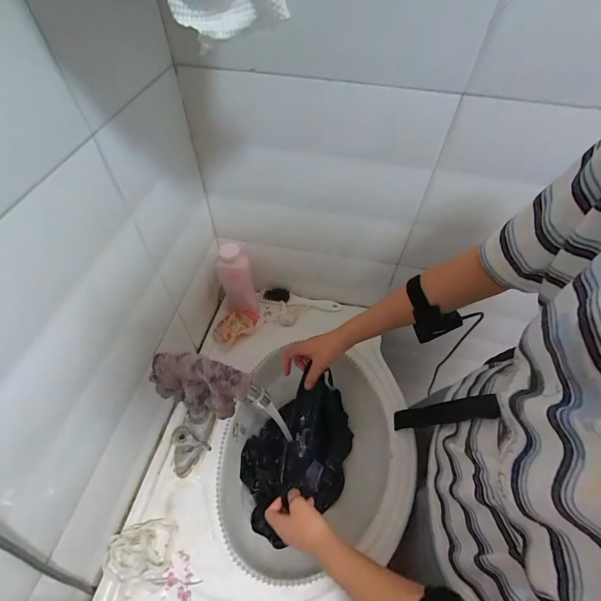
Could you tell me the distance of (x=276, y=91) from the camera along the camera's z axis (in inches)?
17.49

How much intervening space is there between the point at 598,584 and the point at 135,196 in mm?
542

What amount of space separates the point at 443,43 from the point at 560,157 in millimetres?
210

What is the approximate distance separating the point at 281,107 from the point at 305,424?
19.84 inches

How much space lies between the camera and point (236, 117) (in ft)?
1.61

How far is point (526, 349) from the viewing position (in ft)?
1.10

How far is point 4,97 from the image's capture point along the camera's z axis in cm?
35.7

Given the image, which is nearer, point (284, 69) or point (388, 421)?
point (284, 69)

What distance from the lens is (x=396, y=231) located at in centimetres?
58.8

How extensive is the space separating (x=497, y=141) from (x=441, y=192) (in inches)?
3.65

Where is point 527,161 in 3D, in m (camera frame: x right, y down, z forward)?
(0.298, -0.182, 0.436)

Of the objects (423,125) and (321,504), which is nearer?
(423,125)

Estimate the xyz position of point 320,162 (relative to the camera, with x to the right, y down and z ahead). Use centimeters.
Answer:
(3.1, -21.1, 50.8)

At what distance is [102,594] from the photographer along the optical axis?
464 millimetres

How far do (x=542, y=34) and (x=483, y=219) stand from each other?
0.727 feet

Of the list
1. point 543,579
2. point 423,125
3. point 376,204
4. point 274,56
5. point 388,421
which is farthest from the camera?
point 388,421

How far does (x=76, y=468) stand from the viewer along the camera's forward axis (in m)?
0.43

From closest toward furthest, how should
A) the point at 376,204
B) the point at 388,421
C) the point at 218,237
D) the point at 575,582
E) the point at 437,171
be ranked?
the point at 575,582 → the point at 437,171 → the point at 376,204 → the point at 388,421 → the point at 218,237

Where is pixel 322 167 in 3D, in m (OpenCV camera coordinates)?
(0.034, -0.205, 0.516)

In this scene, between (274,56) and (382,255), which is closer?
(274,56)

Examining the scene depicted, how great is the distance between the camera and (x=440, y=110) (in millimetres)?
416

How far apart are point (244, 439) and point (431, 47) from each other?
68.7 cm

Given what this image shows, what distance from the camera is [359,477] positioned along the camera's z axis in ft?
2.03
